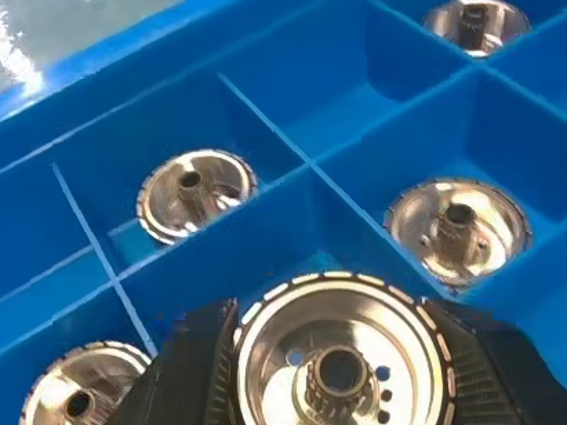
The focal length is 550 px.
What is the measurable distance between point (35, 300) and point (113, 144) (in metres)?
0.055

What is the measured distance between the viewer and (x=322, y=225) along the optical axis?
5.99 inches

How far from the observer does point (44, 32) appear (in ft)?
0.983

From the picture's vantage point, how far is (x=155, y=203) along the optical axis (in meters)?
0.158

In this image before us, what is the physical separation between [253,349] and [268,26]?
11.6 cm

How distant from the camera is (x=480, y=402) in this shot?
79 millimetres

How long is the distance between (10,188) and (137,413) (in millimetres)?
106

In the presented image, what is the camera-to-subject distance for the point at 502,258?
13.4 centimetres

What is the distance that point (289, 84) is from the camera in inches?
7.38

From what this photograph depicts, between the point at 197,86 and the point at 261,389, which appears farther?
the point at 197,86

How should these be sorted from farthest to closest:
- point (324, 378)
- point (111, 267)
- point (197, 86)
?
point (197, 86) → point (111, 267) → point (324, 378)

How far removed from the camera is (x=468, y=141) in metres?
0.172

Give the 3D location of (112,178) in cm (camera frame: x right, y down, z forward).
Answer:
(-5.3, -1.0, 16.9)

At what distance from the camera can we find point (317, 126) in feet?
0.645

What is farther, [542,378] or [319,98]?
[319,98]

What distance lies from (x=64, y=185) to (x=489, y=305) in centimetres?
11.5

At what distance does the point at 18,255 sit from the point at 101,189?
3.2 cm

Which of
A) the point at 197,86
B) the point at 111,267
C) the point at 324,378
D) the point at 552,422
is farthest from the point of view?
the point at 197,86

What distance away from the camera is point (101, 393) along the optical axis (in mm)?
119

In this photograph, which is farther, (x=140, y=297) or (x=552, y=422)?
(x=140, y=297)

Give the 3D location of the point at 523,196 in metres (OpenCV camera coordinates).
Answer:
(0.070, -0.005, 0.163)

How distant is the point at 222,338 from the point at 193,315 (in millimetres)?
11

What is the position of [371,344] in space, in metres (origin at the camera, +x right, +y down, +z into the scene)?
(0.016, 0.024, 0.096)
